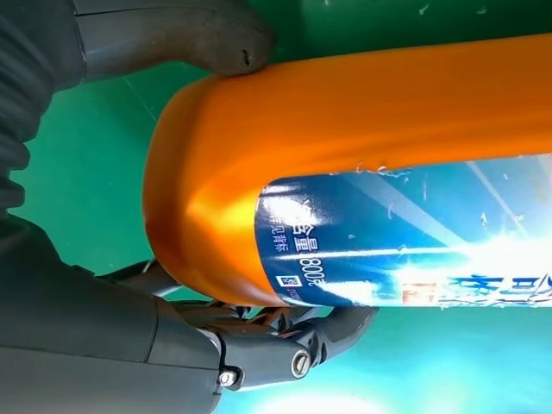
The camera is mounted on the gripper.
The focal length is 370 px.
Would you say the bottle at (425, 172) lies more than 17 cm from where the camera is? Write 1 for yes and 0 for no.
0
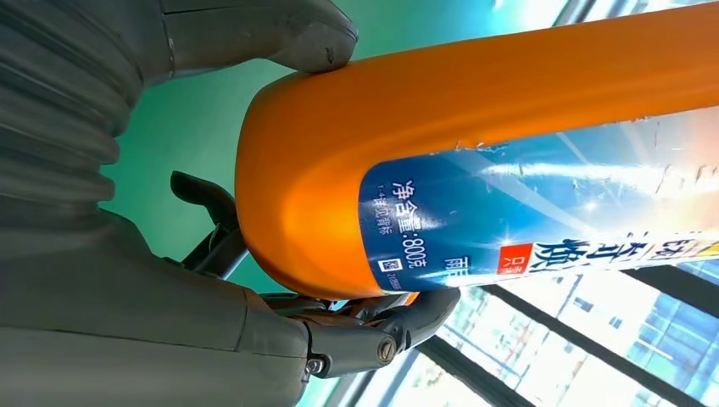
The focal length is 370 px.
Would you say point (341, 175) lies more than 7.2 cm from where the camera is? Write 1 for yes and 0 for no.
1
